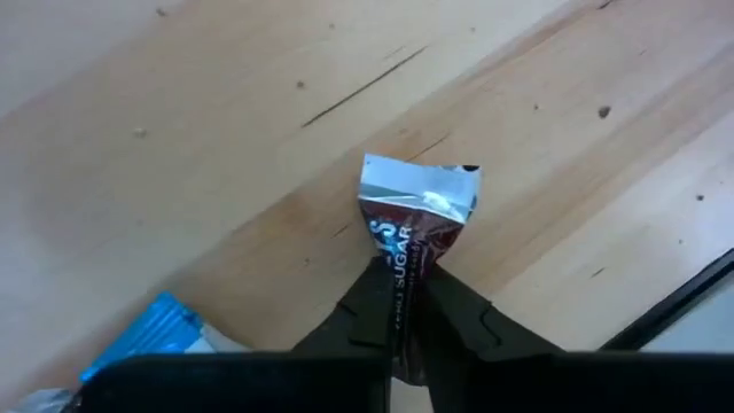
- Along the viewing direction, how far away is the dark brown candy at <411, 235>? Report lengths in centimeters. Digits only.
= 9.3
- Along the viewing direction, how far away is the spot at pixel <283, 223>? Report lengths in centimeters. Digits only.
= 9.7
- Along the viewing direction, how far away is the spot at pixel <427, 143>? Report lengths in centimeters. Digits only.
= 10.1
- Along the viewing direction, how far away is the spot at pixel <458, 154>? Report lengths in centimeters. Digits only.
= 10.5
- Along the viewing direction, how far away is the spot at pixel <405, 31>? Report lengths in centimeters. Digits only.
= 8.9
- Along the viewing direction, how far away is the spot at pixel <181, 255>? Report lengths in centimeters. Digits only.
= 9.2
